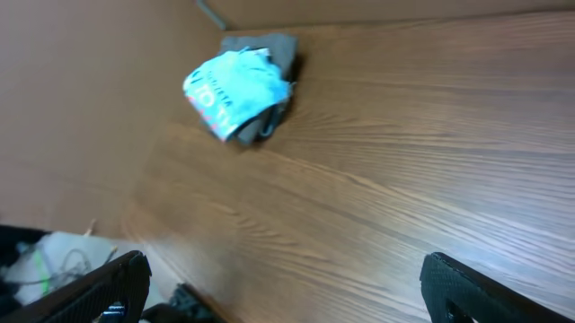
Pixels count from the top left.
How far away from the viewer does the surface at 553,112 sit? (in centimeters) Roughly 43.6cm
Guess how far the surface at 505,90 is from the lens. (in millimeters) Roughly 483mm
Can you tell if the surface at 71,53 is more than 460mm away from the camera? Yes
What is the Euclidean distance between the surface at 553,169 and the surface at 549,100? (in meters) Roughly 0.114m
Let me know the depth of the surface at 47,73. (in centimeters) Roughly 74.7cm
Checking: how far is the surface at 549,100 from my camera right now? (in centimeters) Roughly 44.5cm
